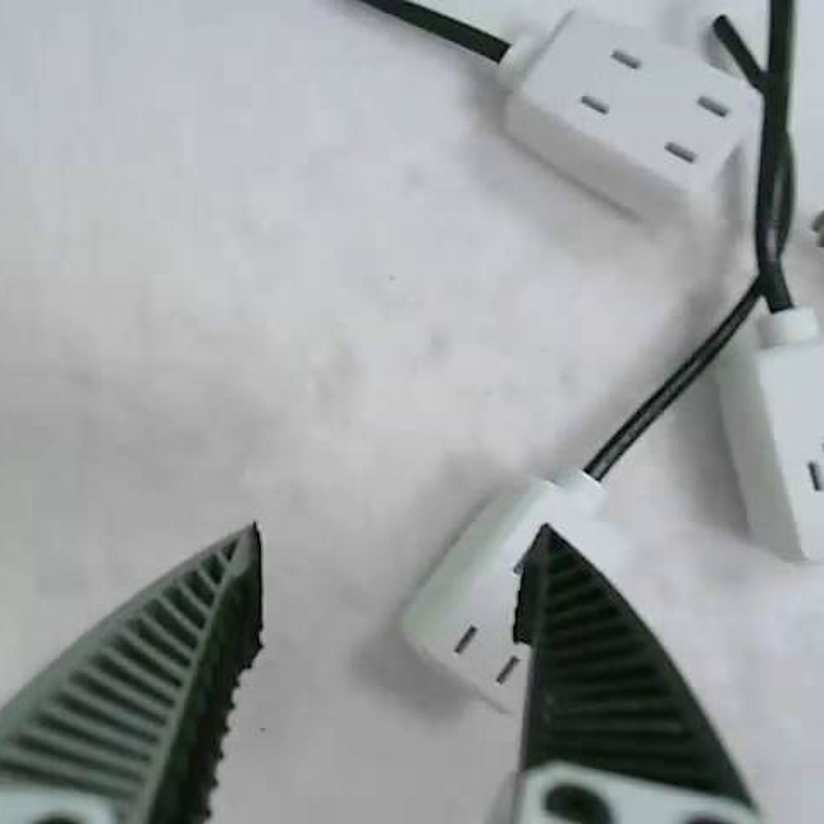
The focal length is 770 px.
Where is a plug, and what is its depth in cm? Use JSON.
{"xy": [618, 107], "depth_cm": 17.3}
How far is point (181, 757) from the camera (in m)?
0.085
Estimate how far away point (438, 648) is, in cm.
18.1
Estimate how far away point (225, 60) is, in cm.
20.1
